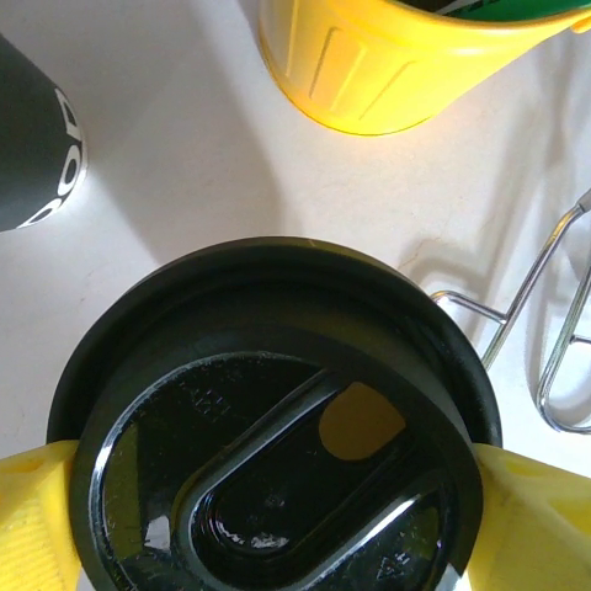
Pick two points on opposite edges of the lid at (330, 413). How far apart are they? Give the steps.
True size: about 6.3 cm
Edge pixels: (89, 415), (461, 413)
Size in the image = sqrt((461 - 89)^2 + (415 - 413)^2) = 372 px
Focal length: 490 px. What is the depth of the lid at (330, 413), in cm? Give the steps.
Depth = focal length * true size / size in the image = 490 * 6.3 / 372 = 8.3 cm
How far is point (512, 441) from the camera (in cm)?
22.3
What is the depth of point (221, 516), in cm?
9.4
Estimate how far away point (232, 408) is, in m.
0.086
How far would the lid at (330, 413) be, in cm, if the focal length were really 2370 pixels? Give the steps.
Depth = focal length * true size / size in the image = 2370 * 6.3 / 372 = 40.1 cm
